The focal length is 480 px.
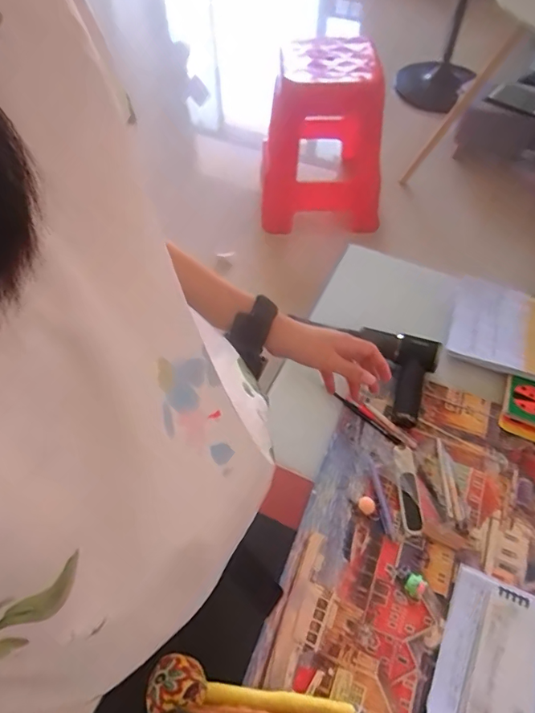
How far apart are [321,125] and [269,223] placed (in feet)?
1.154

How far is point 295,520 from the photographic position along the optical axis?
807 millimetres

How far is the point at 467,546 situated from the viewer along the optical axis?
30.73 inches

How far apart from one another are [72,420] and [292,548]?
0.663 meters

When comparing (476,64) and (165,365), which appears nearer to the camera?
(165,365)

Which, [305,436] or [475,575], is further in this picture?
[305,436]

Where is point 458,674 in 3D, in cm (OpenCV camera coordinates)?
(26.8, 44.5, 67.6)

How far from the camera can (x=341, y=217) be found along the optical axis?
5.165 feet

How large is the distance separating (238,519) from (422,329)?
2.893ft

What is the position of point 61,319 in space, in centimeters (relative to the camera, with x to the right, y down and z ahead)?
(-8.0, -1.4, 18.8)

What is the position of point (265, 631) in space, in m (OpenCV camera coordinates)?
(-0.003, 0.409, 0.717)

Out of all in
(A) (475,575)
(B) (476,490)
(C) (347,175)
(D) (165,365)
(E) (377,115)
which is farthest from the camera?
(C) (347,175)

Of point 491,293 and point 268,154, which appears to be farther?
point 268,154

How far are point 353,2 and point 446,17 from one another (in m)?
0.673

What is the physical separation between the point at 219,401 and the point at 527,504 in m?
0.758

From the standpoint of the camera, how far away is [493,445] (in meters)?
0.898

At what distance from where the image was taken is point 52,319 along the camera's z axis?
18.5 centimetres

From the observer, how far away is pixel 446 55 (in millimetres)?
1954

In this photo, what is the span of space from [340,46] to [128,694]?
1.579 metres

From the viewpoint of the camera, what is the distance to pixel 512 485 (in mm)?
837

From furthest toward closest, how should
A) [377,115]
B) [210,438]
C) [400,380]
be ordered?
1. [377,115]
2. [400,380]
3. [210,438]

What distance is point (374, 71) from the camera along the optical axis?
1.264 meters

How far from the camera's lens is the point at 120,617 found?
26.9cm
